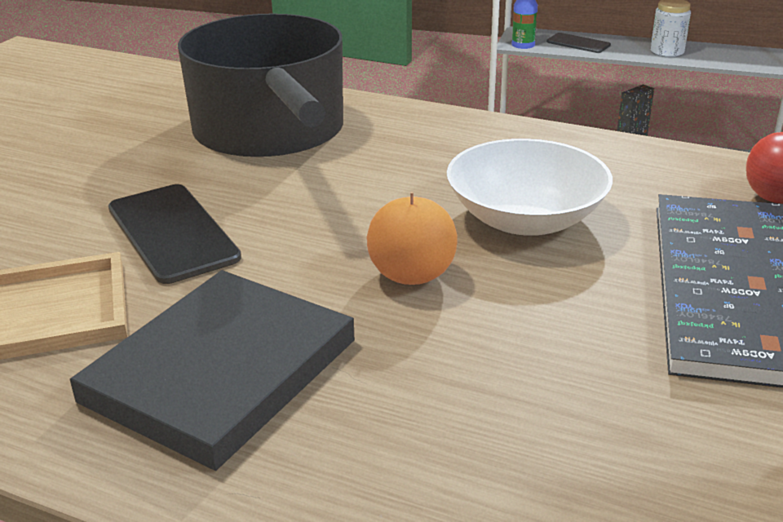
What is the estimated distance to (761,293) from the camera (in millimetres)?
708

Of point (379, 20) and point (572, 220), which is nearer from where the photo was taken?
point (572, 220)

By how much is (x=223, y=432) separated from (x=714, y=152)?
609 millimetres

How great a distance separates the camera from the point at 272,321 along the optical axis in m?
0.67

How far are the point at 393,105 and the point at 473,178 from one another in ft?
0.77

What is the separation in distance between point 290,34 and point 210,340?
499 millimetres

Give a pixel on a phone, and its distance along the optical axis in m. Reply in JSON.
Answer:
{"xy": [174, 233], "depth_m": 0.807}

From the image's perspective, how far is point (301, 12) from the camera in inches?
127.32

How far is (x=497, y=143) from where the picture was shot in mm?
873

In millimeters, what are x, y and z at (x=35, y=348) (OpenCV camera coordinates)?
(-259, 64, 679)

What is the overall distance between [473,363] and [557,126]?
419 millimetres

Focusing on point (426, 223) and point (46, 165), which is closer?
point (426, 223)

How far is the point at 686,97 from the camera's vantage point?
2916 mm

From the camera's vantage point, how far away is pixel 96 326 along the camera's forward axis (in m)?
0.69

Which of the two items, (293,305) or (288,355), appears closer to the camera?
(288,355)

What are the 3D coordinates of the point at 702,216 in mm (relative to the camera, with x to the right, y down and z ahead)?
(270, -39, 807)

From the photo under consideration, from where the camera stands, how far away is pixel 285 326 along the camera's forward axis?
2.190ft

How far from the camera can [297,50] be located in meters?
1.05

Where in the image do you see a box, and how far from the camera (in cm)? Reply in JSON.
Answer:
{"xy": [214, 366], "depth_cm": 63.0}
